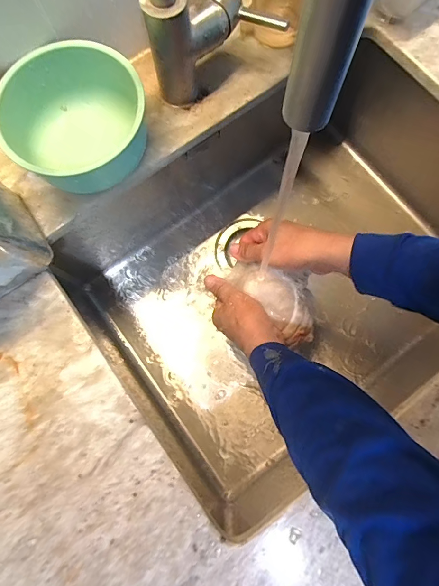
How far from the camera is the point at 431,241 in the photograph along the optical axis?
0.36 metres

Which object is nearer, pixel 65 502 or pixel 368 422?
pixel 368 422

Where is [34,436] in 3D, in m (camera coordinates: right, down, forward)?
(-0.182, 0.141, 0.349)

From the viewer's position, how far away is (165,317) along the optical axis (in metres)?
0.64

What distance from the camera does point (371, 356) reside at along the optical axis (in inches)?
22.58

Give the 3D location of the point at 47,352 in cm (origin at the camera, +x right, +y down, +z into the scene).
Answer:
(-17.8, 6.1, 36.7)

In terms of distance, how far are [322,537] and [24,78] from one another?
544 mm

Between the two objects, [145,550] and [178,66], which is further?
[178,66]

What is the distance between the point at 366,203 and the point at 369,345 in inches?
10.07

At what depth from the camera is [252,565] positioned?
32.3 centimetres

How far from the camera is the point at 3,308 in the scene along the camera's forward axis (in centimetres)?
37.8

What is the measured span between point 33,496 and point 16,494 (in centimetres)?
1.6

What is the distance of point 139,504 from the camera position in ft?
1.10

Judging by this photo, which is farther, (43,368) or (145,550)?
(43,368)

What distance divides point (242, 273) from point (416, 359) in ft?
1.04

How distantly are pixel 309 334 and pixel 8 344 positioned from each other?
37.6 centimetres

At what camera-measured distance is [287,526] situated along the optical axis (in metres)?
0.33

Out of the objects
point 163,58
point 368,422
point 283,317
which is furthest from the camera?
point 283,317

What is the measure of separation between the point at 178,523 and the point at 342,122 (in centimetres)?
64.0

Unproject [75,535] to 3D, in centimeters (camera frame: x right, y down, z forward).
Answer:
(-13.3, 22.4, 32.9)

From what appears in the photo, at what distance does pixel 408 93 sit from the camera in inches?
19.16

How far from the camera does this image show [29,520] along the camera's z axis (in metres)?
0.33

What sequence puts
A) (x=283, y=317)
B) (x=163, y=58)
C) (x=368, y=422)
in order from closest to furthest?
(x=368, y=422)
(x=163, y=58)
(x=283, y=317)
